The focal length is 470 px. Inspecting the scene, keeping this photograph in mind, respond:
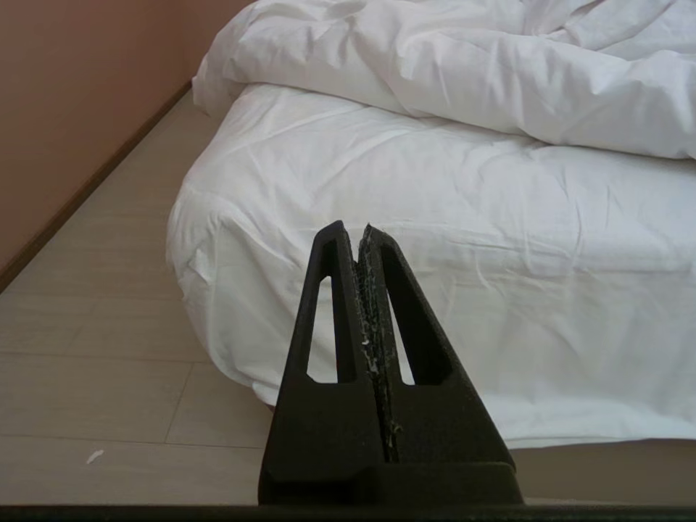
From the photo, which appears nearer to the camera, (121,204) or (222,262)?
(222,262)

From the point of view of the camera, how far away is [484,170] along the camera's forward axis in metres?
0.49

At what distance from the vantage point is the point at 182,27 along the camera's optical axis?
2.32m

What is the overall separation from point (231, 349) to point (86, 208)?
3.903 feet

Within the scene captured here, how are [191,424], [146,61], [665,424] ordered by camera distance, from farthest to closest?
[146,61], [191,424], [665,424]

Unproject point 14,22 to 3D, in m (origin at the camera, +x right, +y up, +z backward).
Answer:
(-0.874, 0.624, -1.177)

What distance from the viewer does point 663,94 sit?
44.0 cm

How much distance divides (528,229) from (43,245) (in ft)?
4.42

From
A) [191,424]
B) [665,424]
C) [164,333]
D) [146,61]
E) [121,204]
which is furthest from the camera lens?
[146,61]

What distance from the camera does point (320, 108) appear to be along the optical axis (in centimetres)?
61.5

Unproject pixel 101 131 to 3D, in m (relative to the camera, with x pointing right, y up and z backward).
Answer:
(-0.876, 0.459, -1.614)

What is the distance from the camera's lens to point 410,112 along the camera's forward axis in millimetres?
585

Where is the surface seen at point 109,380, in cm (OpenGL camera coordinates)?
(-49.4, -24.8, -93.7)

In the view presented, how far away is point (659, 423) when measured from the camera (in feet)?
1.75

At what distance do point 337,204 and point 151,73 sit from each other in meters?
1.90

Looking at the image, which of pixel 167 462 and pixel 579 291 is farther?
pixel 167 462

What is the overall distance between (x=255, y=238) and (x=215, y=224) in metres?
0.04

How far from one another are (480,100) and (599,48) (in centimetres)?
15.2

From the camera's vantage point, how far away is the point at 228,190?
0.47 meters

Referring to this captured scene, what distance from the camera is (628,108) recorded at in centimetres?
46.1

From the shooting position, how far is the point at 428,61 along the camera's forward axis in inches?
21.51

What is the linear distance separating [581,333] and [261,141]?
40.2 centimetres
